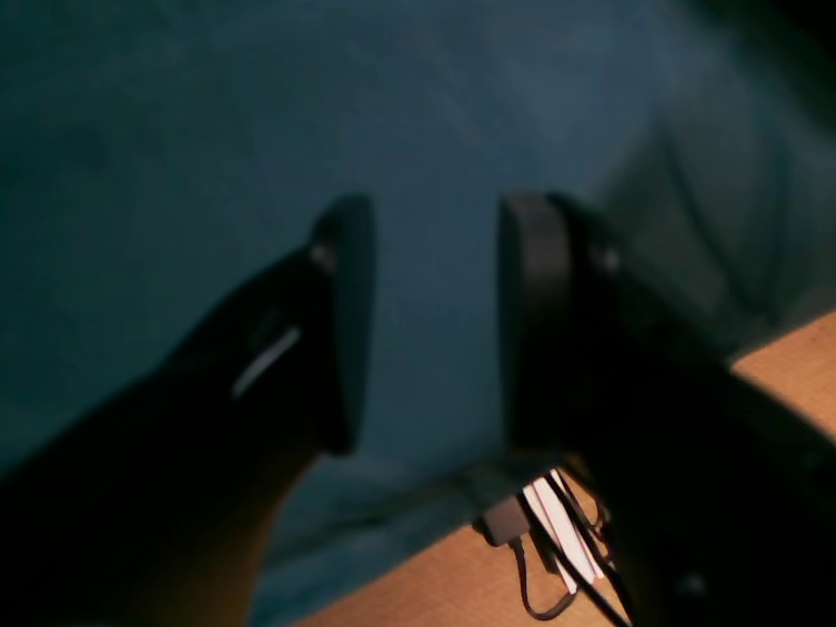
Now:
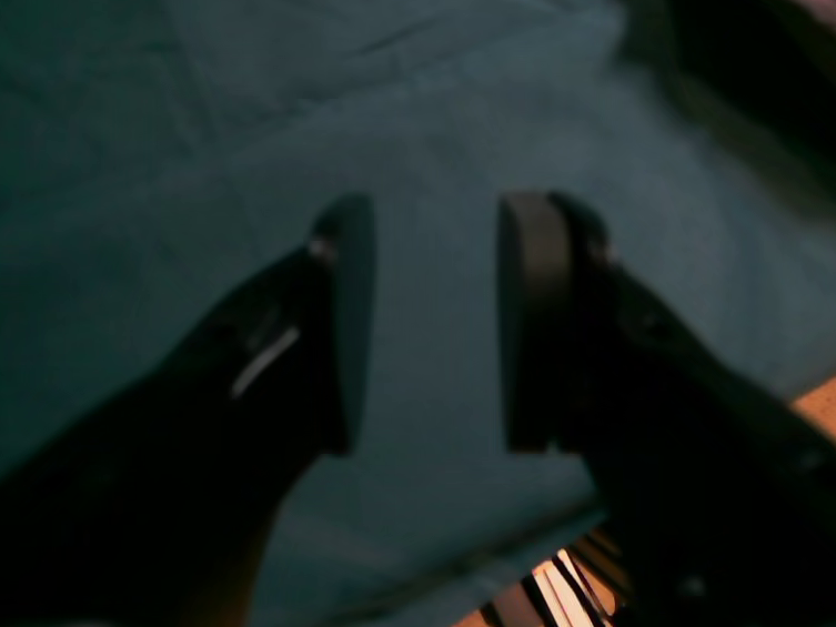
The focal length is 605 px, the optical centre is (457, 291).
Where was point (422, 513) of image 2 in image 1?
[419, 423]
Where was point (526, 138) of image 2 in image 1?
[546, 23]
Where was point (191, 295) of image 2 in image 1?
[173, 187]
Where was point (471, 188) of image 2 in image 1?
[482, 78]
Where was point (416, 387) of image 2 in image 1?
[416, 295]
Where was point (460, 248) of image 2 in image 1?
[467, 145]
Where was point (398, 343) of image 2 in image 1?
[397, 247]
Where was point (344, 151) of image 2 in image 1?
[342, 30]
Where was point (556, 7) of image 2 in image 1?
out of view
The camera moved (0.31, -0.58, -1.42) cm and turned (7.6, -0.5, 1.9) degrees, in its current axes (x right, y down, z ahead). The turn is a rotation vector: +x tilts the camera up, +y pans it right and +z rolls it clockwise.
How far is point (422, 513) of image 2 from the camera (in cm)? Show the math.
In image 1: (419, 423)
Lens distortion: small
Corrected for the turn = (419, 423) rotated by (-7.6, 0.5, -1.9) degrees = (429, 511)
Parallax in x = 429 - 422 = 7 px, too small to triangulate
Depth: about 20.5 cm
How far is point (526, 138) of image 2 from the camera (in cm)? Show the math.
In image 1: (546, 23)
Lens distortion: small
Corrected for the turn = (546, 23) rotated by (-7.6, 0.5, -1.9) degrees = (540, 111)
Parallax in y = 111 - 138 = -27 px
Pixels from centre = 111 - 291 = -180 px
Depth = (focal length * move down - pixels from centre * move ahead) / parallax = (605 * (-0.58) - (-180) * (-1.42)) / (-27) = (-350.9 - 255.6) / (-27) = -606.5 / (-27) = 22.5 cm
